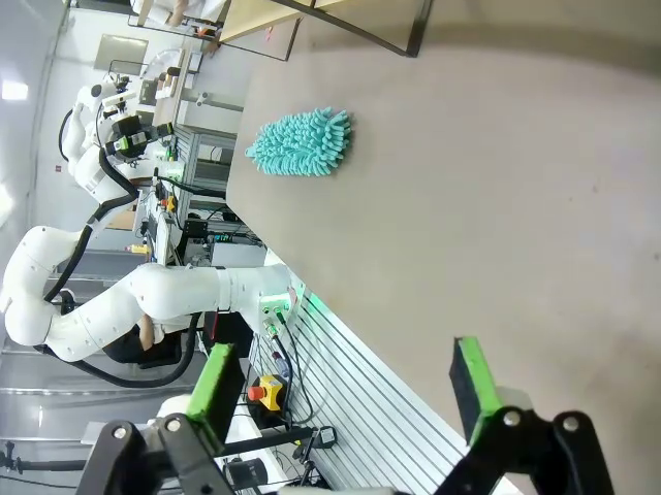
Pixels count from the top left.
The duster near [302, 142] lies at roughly 0.6 meters from the camera.
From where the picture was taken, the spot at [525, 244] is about 0.3 meters away.
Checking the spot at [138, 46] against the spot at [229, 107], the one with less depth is the spot at [229, 107].
